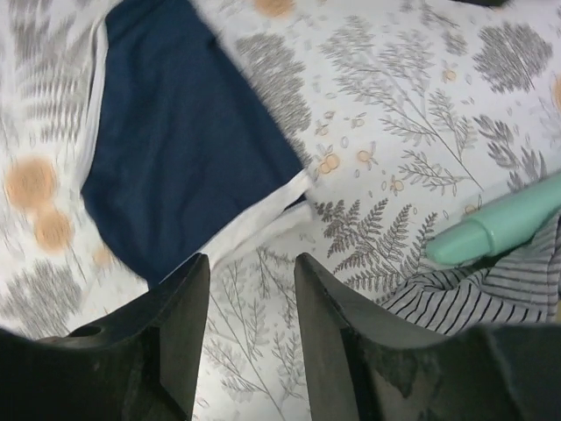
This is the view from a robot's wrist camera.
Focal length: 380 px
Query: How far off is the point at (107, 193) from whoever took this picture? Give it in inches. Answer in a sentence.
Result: By my estimate, the point at (107, 193) is 10.0 inches from the camera.
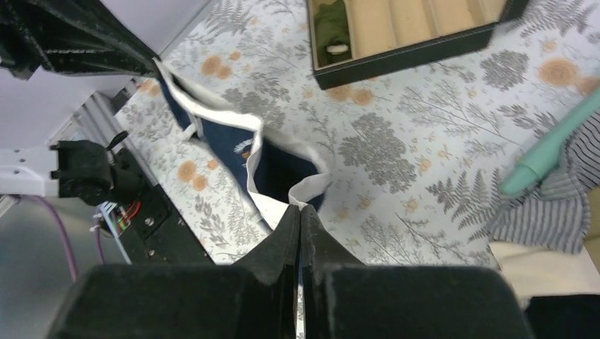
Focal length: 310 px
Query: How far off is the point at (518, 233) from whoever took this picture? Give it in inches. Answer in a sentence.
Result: By my estimate, the point at (518, 233) is 12.8 inches from the camera.
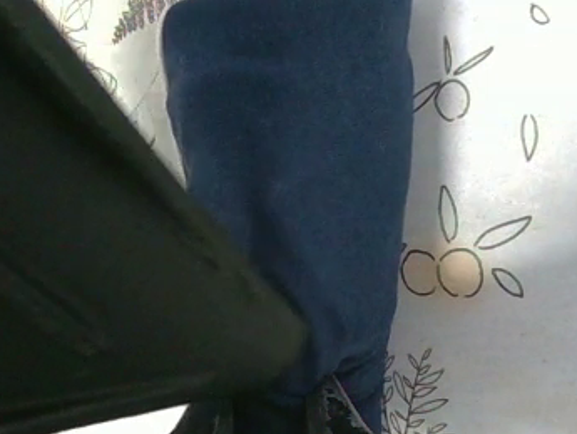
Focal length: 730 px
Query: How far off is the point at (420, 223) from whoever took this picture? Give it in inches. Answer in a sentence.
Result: By my estimate, the point at (420, 223) is 5.5 inches from the camera.
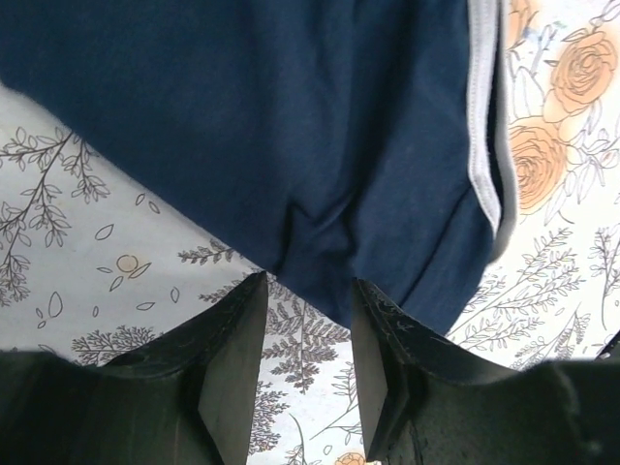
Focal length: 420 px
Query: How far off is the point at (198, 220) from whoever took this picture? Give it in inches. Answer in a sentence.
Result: By my estimate, the point at (198, 220) is 5.9 inches from the camera.
